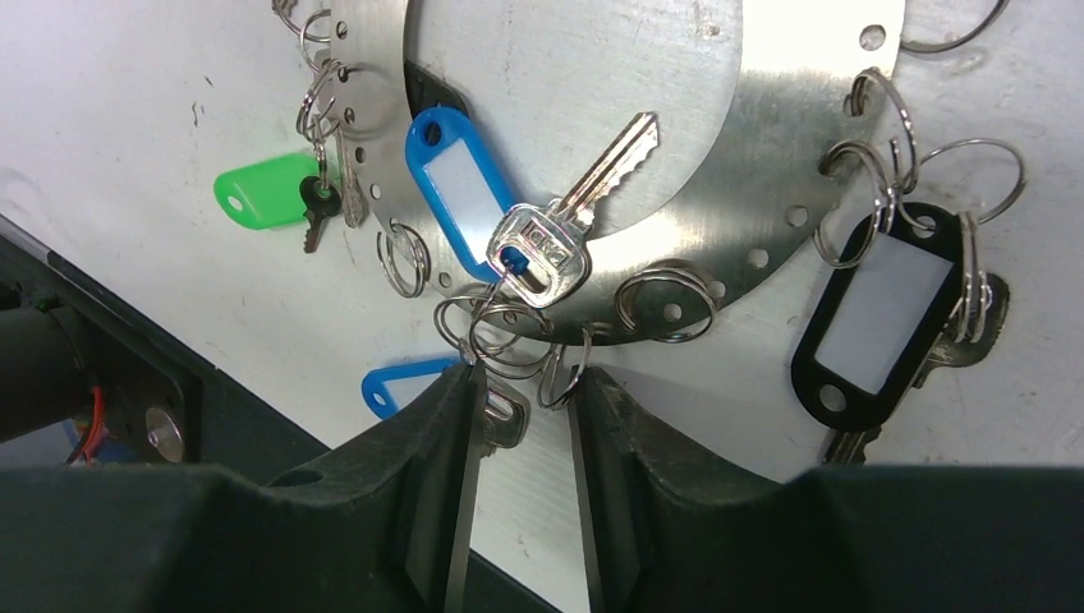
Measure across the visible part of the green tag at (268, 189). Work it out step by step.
Real size ≈ 2.1 cm
Edge pixels: (261, 163), (279, 225)
Apparent size = √((279 − 261)² + (225 − 163)²) = 65 px
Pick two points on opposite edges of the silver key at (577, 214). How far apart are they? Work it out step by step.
Real size ≈ 5.1 cm
Edge pixels: (508, 284), (658, 134)
Apparent size = √((658 − 508)² + (284 − 134)²) = 212 px
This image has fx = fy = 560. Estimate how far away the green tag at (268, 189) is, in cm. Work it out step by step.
Distance = focal length × real size / apparent size = 560 × 2.1 / 65 = 18.1 cm
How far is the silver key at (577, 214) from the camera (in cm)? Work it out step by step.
Distance = focal length × real size / apparent size = 560 × 5.1 / 212 = 13.5 cm
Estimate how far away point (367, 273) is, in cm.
18.3
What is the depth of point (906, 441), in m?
0.117
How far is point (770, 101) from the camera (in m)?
0.111
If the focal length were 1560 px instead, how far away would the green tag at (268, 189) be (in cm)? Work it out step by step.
Distance = focal length × real size / apparent size = 1560 × 2.1 / 65 = 50.4 cm
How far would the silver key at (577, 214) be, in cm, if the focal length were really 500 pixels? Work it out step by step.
Distance = focal length × real size / apparent size = 500 × 5.1 / 212 = 12.0 cm
